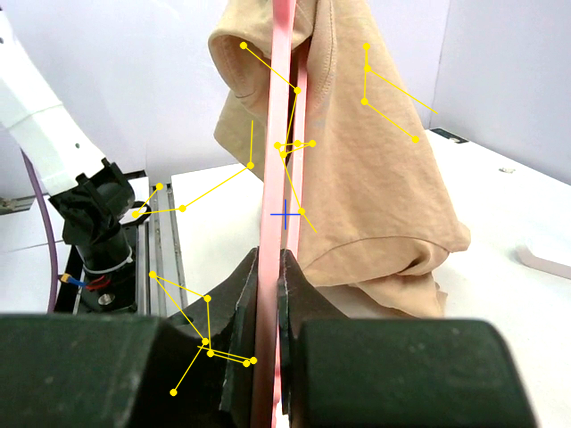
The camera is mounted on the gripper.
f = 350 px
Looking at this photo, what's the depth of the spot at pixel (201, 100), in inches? 28.9 in
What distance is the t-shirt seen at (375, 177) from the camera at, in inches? 12.6 in
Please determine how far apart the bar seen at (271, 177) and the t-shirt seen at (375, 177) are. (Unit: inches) 8.7 in
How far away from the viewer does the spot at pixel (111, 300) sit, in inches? 17.6 in
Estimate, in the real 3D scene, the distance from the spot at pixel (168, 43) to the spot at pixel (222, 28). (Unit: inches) 21.2 in
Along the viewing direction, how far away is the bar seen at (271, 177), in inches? 4.7 in
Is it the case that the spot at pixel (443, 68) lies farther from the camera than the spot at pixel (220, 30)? yes
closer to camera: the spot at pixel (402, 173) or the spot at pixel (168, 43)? the spot at pixel (402, 173)
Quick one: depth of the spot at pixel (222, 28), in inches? 8.1 in
